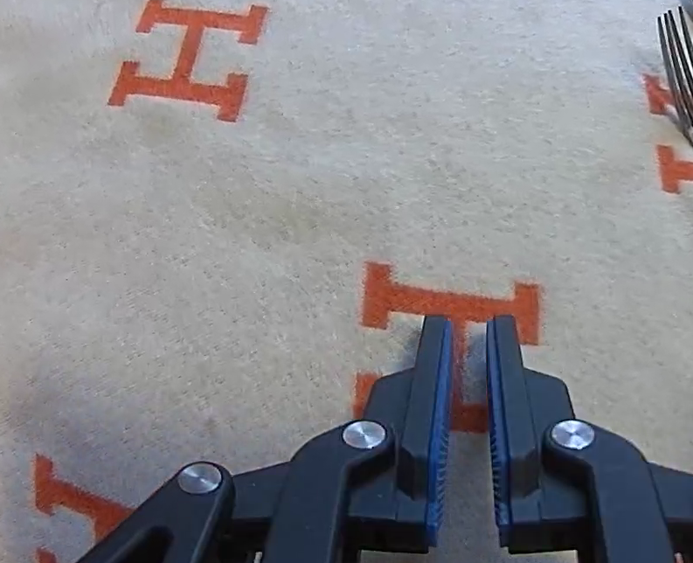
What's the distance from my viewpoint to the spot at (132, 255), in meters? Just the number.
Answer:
0.141
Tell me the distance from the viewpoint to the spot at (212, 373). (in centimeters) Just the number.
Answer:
13.3
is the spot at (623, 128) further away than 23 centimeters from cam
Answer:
no
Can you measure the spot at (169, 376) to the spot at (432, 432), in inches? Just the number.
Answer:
3.0
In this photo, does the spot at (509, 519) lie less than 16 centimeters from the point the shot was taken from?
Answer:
yes
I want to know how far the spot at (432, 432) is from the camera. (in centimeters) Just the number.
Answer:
8.7
